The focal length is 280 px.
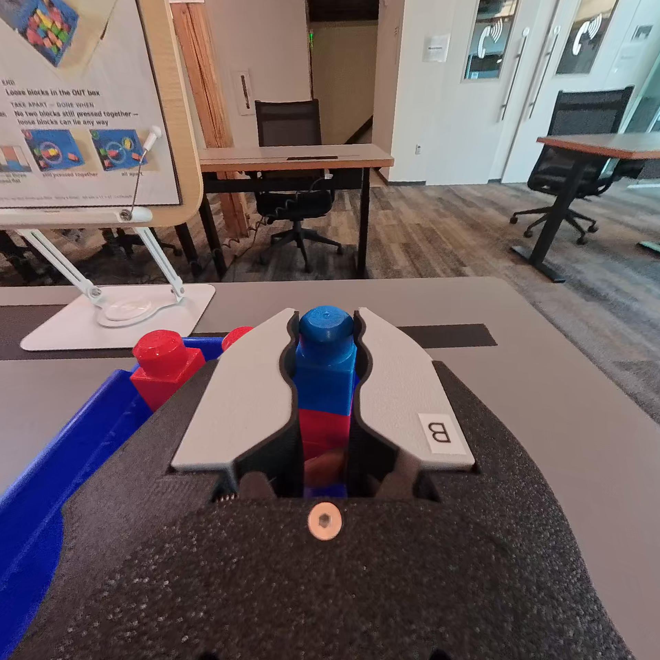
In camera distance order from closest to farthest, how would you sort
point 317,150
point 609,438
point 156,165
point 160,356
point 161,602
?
point 161,602, point 160,356, point 609,438, point 156,165, point 317,150

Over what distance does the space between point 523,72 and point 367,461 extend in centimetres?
515.5

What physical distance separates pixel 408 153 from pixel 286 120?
258.8cm

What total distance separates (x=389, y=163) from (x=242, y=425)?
1.519 meters

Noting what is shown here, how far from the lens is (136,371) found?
17.2 cm

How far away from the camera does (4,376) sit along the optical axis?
0.332m

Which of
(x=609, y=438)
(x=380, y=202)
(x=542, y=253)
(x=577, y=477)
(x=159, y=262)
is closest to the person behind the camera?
(x=577, y=477)

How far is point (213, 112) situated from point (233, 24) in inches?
189.45

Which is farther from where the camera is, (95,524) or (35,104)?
(35,104)

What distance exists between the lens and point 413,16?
121.80 inches

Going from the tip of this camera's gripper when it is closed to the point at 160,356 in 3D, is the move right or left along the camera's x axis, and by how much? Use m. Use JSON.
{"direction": "left", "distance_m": 0.100}

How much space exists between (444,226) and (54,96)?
9.820 ft

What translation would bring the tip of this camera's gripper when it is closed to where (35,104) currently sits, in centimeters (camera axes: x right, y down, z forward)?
(-28.1, -20.8, 12.1)

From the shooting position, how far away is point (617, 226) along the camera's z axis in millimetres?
2605

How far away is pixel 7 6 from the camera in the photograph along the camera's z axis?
0.238m

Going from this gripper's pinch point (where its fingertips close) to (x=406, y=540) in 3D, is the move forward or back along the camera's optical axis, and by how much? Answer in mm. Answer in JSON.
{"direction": "back", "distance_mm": 97}

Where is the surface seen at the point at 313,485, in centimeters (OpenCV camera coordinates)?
(-1.0, 9.2, 16.4)

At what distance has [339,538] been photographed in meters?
0.048

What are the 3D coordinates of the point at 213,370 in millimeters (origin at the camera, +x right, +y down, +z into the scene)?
(-37, 13, 89)

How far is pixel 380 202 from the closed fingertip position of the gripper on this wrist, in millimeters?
3790

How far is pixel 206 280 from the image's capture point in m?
1.963

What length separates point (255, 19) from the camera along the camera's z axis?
4.855m

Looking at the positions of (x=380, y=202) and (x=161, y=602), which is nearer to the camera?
(x=161, y=602)

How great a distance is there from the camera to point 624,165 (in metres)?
1.481

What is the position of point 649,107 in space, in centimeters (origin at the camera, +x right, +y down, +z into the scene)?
(399.8, -278.6, 346.1)

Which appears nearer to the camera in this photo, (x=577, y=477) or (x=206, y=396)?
(x=206, y=396)

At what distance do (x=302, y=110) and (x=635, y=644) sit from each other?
8.199ft
